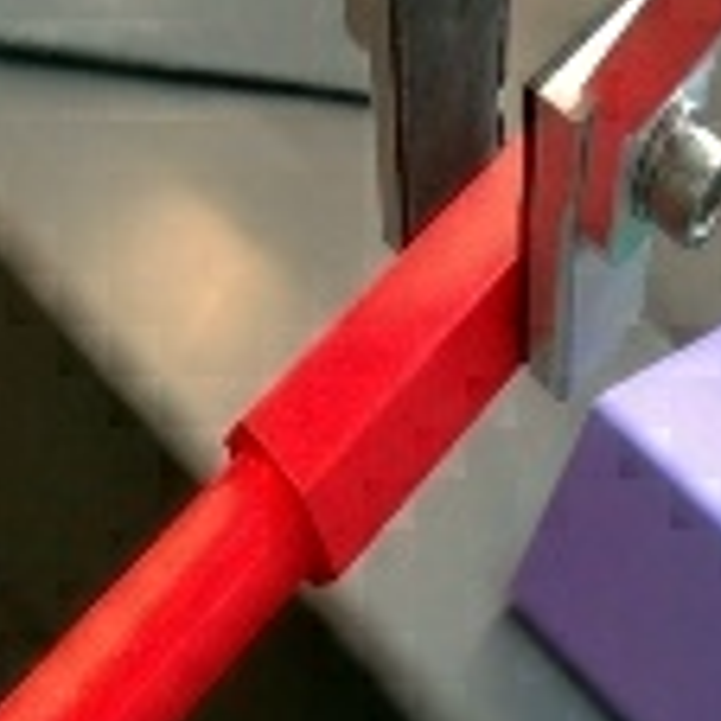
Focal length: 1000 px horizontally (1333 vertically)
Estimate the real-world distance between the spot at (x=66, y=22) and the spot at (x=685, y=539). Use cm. 27.1 centimeters.
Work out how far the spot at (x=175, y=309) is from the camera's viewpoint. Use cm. 30.3 centimeters.
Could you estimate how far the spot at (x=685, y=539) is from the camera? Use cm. 23.9 centimeters.
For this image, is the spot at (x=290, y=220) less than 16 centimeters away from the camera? No.
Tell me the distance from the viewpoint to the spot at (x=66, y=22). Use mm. 388 millimeters.
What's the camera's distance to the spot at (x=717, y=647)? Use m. 0.237 meters.
